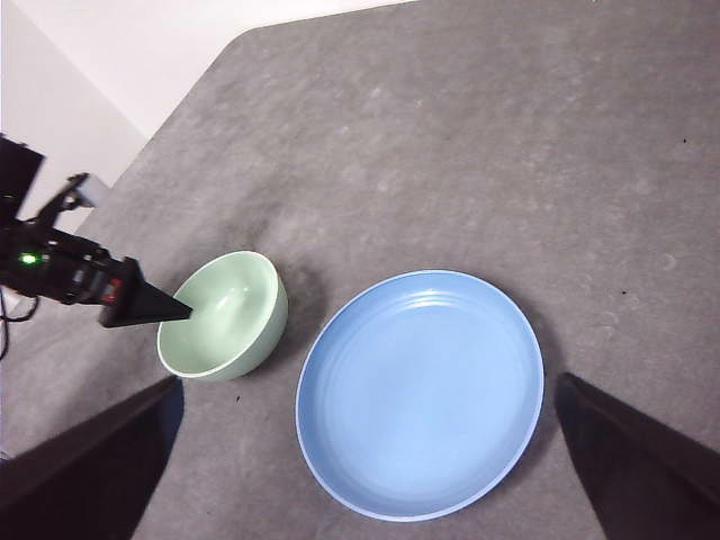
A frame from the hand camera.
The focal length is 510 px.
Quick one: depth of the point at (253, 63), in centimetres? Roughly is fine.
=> The camera is 90cm from the point at (253, 63).
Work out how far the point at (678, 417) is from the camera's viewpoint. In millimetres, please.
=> 327mm, roughly.
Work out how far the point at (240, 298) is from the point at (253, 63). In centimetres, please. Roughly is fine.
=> Close to 53cm.
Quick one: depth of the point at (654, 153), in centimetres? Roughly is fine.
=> Maybe 45cm.
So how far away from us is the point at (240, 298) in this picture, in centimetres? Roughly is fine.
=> Estimated at 55cm.
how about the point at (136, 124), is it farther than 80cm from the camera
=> Yes
